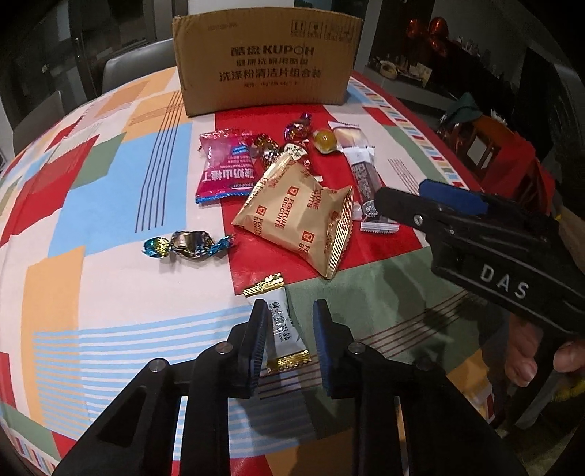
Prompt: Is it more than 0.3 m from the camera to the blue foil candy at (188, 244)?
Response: no

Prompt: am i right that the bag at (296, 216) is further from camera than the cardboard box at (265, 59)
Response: no

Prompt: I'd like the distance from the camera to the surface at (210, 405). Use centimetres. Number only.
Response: 5.0

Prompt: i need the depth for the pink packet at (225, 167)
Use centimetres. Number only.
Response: 17.3

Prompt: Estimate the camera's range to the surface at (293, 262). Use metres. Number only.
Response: 0.157

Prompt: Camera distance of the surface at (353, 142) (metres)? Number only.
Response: 0.230

